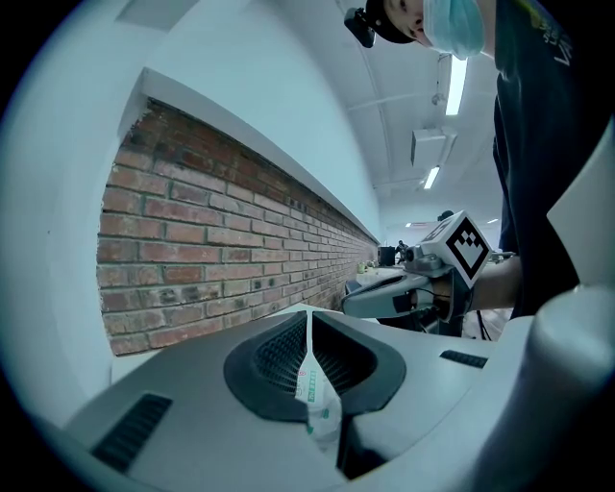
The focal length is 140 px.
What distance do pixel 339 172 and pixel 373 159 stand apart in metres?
2.561

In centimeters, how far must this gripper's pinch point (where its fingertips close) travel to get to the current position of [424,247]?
16.5

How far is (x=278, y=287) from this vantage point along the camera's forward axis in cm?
67.8

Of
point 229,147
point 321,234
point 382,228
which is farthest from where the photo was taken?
point 382,228

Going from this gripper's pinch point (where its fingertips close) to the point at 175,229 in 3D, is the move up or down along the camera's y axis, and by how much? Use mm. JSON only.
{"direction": "up", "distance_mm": 95}

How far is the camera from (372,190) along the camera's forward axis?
11.108ft

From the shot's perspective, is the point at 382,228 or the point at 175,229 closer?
the point at 175,229

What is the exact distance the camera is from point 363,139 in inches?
91.66

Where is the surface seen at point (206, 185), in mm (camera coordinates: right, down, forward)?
(-328, -189, 398)

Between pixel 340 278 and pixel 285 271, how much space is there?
889 mm

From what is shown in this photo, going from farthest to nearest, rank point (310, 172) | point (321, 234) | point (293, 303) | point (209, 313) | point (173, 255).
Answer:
point (321, 234), point (293, 303), point (310, 172), point (209, 313), point (173, 255)

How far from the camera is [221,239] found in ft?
1.472

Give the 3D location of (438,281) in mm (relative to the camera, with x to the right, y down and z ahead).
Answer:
(143, 41, 124)

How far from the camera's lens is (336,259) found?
54.28 inches

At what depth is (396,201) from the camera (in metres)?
4.295

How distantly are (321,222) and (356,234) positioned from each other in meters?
1.204

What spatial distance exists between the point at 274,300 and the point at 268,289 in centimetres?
6.8

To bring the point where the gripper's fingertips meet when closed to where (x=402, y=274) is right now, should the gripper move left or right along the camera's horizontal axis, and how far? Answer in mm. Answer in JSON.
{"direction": "right", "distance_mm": 127}

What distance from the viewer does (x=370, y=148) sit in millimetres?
2542

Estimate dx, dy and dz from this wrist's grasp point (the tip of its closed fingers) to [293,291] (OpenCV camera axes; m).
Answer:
(-0.084, 0.211, 0.668)

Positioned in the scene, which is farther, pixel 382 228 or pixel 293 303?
pixel 382 228

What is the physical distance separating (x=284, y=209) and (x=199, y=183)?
0.427 meters

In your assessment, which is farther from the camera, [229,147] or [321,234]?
[321,234]

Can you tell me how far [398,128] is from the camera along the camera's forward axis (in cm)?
194.0

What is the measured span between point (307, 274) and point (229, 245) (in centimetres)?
54.5

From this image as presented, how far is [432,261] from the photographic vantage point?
0.133 m

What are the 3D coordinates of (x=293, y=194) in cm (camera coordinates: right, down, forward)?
(-7.9, -28.4, 80.7)
